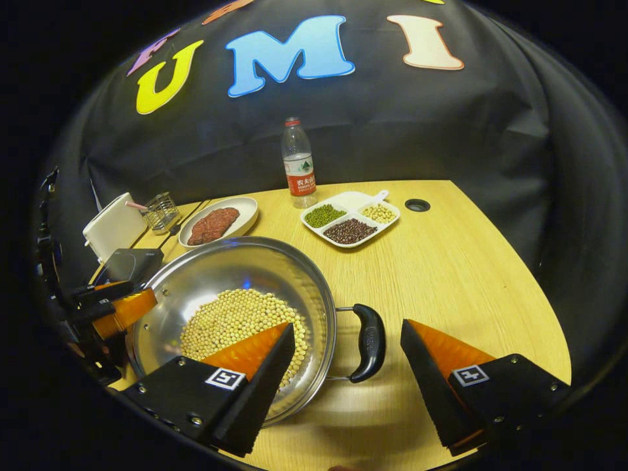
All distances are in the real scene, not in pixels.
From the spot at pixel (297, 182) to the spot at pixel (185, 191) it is 46.5 cm.
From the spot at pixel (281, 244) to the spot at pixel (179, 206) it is 63.7 cm.
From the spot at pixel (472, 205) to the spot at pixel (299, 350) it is 43.7 cm.
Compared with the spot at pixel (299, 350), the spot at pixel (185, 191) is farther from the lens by 43.7 cm.
